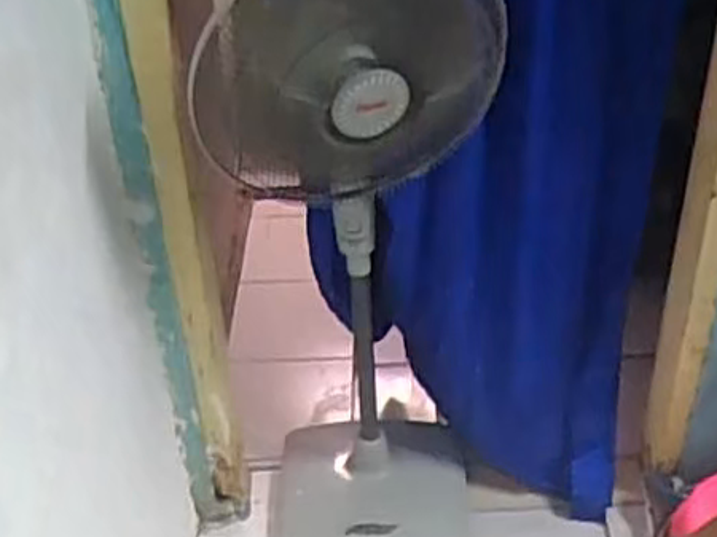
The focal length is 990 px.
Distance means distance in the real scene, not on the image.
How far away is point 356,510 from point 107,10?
98.3cm

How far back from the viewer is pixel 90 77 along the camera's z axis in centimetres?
128.0

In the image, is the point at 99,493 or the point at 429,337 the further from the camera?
the point at 429,337

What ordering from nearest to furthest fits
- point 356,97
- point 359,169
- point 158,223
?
point 356,97 → point 359,169 → point 158,223

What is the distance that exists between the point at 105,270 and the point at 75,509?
0.39 m

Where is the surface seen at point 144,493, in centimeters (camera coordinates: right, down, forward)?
(-35.0, 36.7, 164.6)

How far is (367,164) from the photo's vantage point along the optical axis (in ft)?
4.42

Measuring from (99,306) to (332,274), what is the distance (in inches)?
14.22

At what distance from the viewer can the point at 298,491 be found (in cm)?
184.9

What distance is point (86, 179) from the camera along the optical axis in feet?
4.35

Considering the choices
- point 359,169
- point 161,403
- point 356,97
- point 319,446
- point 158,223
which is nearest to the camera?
point 356,97

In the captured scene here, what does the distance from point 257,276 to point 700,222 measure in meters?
0.98

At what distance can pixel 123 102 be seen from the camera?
53.36 inches

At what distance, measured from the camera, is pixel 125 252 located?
146.5 cm

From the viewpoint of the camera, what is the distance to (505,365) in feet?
5.98

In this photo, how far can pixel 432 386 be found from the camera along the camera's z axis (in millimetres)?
1898

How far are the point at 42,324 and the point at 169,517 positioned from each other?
0.46 metres

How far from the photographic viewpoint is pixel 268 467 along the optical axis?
1.89m

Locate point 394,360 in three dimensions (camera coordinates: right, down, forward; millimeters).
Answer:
(76, 196, 2103)

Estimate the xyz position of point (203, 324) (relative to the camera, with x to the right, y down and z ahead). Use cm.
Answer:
(-25.6, 9.2, 165.1)

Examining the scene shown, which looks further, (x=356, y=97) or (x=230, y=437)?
(x=230, y=437)

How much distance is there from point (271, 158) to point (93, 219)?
16.27 inches

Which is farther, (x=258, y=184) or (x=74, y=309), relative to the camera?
(x=258, y=184)
